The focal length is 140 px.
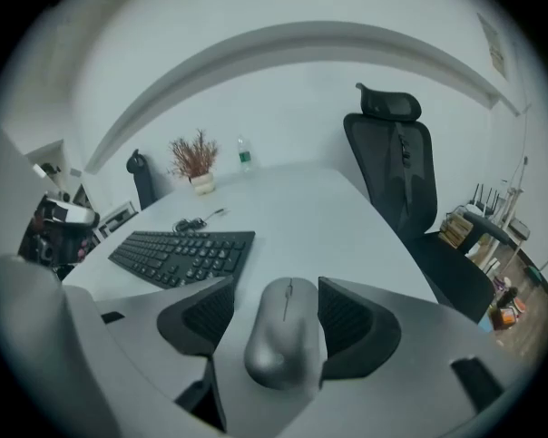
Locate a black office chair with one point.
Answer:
(398, 165)

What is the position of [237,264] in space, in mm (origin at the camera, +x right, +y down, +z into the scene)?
(-51, 63, 184)

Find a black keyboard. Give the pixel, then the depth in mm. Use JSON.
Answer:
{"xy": [180, 251], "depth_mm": 221}

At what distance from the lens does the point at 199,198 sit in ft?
1.783

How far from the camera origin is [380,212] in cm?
44.5

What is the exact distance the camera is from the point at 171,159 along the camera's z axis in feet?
2.878

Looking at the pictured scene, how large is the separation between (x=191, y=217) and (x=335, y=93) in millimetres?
905

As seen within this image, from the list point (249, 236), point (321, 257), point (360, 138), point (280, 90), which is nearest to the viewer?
point (321, 257)

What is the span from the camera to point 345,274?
0.155 meters

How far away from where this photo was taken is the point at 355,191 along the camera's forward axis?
33.9 cm

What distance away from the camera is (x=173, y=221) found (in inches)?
15.11

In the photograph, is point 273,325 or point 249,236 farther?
point 249,236

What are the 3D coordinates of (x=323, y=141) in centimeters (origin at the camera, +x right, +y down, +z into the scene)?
(28.7, -44.4, 70.3)

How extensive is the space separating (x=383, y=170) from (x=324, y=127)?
42.8 centimetres

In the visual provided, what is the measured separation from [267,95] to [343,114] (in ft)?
1.438

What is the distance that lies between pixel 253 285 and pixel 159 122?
129.8cm

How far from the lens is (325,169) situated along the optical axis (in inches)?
22.29

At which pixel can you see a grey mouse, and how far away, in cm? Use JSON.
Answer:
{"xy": [284, 333], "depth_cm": 10.3}

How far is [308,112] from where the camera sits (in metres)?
0.629

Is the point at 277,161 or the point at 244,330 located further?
the point at 277,161

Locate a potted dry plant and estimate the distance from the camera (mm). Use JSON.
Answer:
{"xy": [194, 161], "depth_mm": 491}
